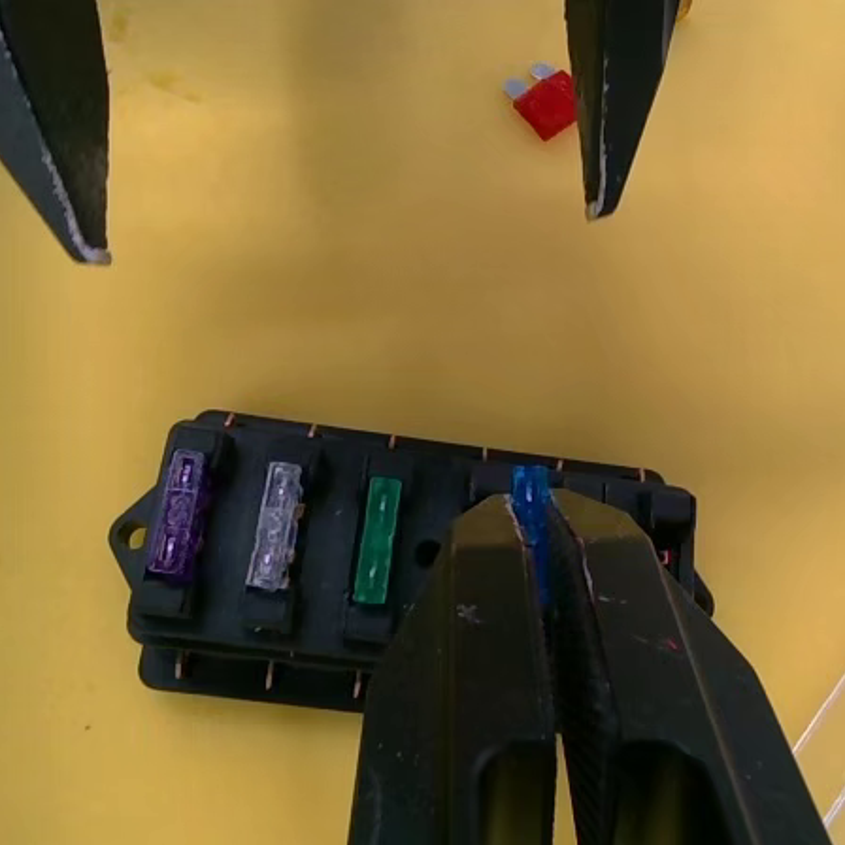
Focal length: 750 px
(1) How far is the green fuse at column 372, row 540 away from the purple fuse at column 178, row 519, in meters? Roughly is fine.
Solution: 0.03 meters
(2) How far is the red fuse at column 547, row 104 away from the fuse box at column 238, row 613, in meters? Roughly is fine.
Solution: 0.14 meters
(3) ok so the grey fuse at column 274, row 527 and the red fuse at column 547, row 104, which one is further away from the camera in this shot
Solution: The red fuse
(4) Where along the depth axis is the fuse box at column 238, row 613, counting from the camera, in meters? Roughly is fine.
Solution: 0.12 meters
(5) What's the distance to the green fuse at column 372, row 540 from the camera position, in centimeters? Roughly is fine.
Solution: 13 centimeters
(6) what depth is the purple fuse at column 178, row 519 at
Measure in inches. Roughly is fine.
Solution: 5 inches
